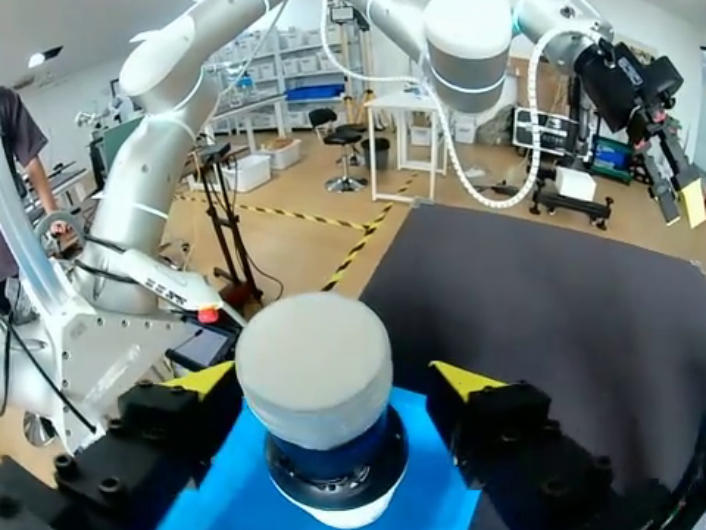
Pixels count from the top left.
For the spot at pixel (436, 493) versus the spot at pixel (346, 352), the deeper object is the spot at pixel (436, 493).
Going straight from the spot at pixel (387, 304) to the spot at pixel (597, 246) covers 401 mm.
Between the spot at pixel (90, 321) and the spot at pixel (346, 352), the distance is 379 mm.
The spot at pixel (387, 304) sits 371 mm from the camera.
